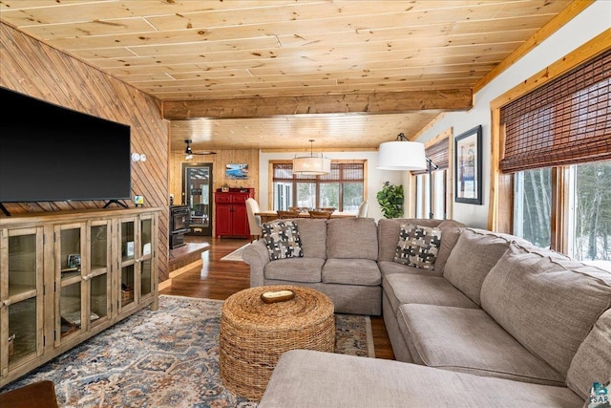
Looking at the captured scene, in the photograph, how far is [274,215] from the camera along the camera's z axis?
6.50 metres

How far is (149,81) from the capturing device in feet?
10.6

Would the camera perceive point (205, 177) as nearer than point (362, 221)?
No

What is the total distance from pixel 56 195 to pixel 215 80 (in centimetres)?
177

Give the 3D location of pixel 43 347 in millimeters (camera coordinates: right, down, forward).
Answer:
(-1697, 927, 2000)

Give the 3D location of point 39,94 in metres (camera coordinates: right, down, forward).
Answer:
(-2.09, -0.86, 2.43)

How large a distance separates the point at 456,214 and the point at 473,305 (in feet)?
6.62

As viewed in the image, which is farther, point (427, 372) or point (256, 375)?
point (256, 375)

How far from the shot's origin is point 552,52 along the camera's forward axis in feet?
6.75

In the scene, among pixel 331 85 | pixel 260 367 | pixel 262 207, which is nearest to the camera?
pixel 260 367

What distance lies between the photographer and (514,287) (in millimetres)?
1631

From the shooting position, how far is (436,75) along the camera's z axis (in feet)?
9.91

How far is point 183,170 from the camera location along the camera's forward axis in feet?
27.4

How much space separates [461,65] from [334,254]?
2.24m

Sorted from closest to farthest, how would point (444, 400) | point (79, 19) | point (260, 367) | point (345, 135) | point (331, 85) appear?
1. point (444, 400)
2. point (260, 367)
3. point (79, 19)
4. point (331, 85)
5. point (345, 135)

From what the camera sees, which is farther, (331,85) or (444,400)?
(331,85)

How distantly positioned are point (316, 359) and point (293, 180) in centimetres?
688

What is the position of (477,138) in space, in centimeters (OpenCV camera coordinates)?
(175, -67, 314)

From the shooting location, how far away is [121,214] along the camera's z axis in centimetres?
265

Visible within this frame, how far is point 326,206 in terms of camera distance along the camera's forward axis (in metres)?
7.93

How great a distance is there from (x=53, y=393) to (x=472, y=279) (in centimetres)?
234

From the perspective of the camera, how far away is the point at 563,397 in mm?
1098

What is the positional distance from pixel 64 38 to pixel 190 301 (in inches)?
102
